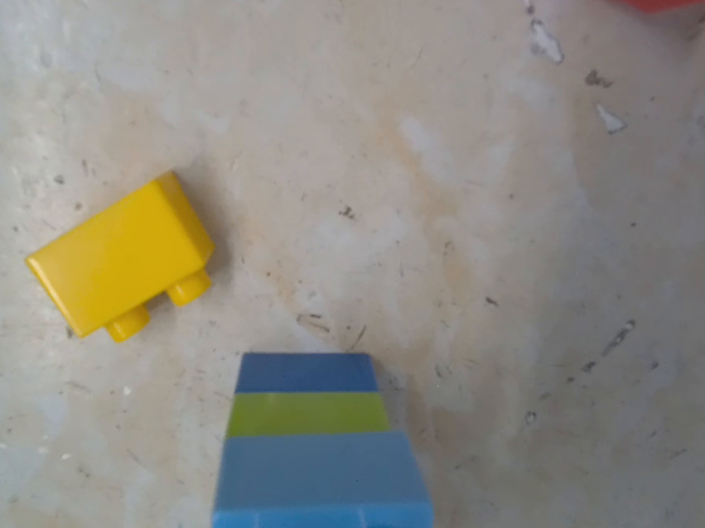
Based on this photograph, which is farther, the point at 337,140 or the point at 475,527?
the point at 475,527

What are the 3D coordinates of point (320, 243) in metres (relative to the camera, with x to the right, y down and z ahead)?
(-0.008, -0.004, 0.128)

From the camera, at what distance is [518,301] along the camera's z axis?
13.6 cm

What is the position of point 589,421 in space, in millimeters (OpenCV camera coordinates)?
(60, 38, 147)

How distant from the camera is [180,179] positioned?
0.397 ft

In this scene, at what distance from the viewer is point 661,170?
0.131 meters

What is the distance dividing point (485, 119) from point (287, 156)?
0.145ft

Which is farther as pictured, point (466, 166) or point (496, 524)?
point (496, 524)

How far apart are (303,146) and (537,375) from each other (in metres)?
0.078

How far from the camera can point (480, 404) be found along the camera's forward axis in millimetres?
143

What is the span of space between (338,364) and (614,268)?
0.227ft

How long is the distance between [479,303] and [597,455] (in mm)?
53

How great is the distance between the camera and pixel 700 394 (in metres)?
0.148

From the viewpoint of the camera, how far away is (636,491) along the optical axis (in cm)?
15.4

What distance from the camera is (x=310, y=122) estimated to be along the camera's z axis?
0.121 m

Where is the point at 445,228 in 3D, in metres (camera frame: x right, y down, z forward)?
(0.021, -0.008, 0.130)

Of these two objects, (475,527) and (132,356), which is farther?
(475,527)

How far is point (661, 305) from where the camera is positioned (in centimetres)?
14.0

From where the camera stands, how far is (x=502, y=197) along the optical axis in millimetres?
129

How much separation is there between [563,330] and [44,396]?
127 millimetres

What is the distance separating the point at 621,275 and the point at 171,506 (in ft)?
0.409
